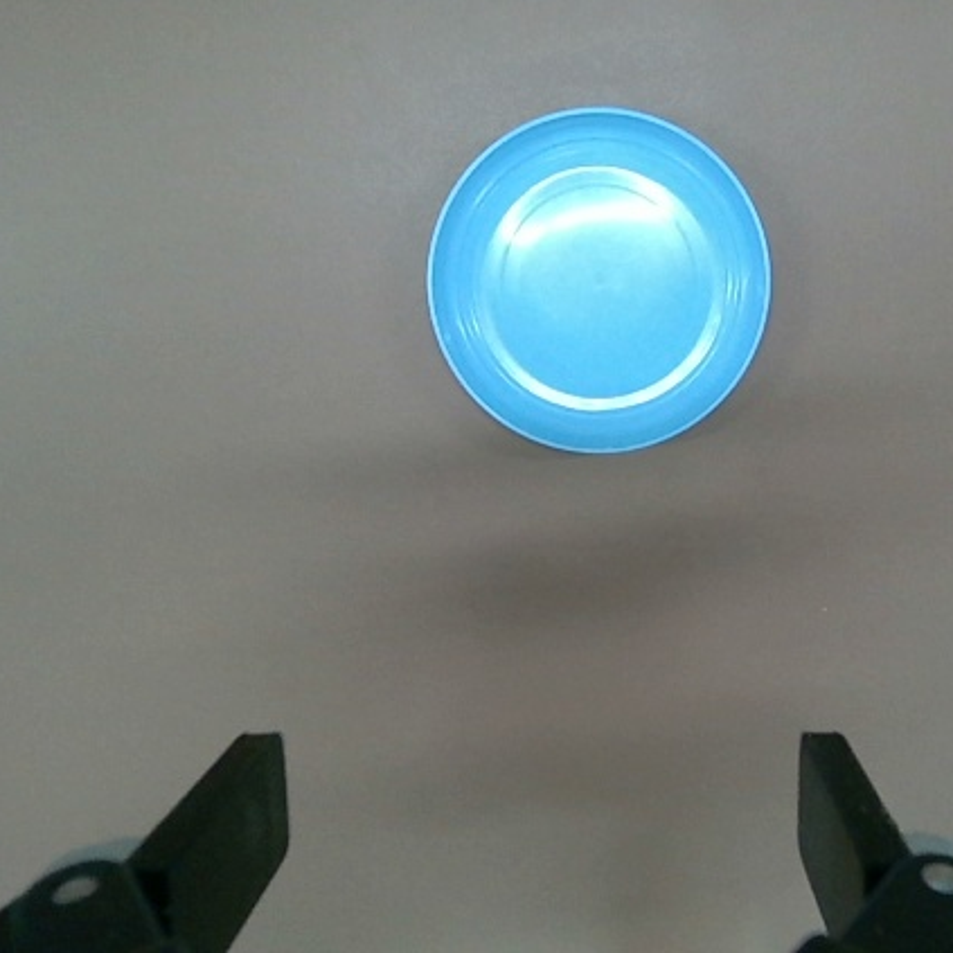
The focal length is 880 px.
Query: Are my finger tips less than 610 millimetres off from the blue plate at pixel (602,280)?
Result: Yes
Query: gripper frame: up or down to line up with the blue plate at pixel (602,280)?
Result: Up
